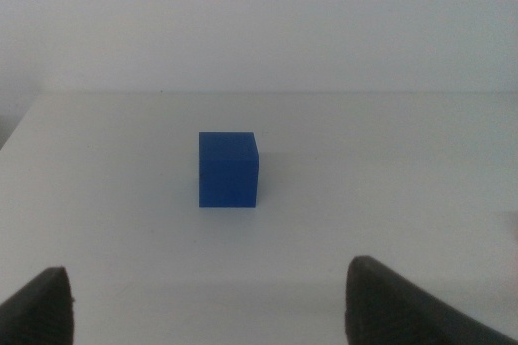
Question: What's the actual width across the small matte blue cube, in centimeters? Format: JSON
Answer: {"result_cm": 4.9}

